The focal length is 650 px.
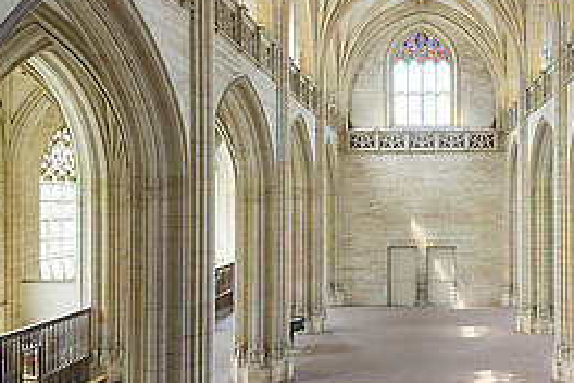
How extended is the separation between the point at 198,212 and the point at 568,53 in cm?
988

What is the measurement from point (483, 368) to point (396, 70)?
53.9ft

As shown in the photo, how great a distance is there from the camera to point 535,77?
19.9 metres

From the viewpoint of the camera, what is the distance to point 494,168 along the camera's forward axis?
88.3ft

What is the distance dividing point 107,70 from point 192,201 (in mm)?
2086

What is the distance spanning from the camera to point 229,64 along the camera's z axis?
1284cm

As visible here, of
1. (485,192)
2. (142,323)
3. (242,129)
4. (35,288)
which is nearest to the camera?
(142,323)

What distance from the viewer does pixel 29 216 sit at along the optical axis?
71.7 ft

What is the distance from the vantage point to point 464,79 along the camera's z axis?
28.0 meters

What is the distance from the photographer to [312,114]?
2239cm

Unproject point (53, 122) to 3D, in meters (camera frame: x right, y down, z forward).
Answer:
(-6.96, -2.11, 21.92)

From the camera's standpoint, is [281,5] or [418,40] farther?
[418,40]

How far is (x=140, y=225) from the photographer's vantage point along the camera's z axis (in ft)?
32.4

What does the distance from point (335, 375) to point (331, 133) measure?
12.7m

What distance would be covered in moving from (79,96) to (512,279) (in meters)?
17.6

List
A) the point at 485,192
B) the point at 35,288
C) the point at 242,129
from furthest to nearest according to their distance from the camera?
1. the point at 485,192
2. the point at 35,288
3. the point at 242,129

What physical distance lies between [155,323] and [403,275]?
19.2 metres

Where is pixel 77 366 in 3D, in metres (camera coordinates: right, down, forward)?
(-4.62, 3.99, 16.08)

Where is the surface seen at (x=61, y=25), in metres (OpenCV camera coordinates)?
(-3.15, -2.41, 10.31)

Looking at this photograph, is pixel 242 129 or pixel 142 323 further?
pixel 242 129

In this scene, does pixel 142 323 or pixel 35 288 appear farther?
pixel 35 288

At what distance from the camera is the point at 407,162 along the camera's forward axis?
90.4 feet

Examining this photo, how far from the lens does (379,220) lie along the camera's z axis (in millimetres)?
27725
